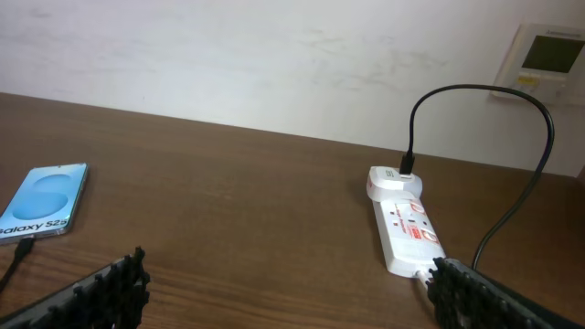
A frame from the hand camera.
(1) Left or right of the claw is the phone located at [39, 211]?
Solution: left
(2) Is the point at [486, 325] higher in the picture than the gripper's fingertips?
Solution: no
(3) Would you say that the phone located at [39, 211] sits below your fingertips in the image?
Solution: no
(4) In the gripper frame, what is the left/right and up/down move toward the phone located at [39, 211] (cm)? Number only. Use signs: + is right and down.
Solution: (-29, 12)
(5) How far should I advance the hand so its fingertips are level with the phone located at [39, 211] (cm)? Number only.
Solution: 21
